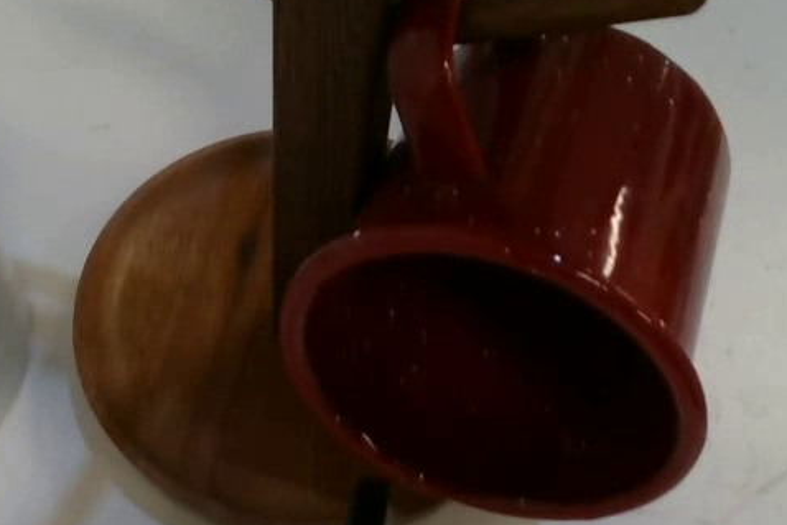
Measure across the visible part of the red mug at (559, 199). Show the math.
True size ≈ 12.1 cm
Edge pixels: (446, 496), (623, 34)
Apparent size = √((623 − 446)² + (496 − 34)²) = 495 px
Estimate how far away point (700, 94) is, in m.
0.24
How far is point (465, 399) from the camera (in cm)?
26.6
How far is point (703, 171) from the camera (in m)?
0.23
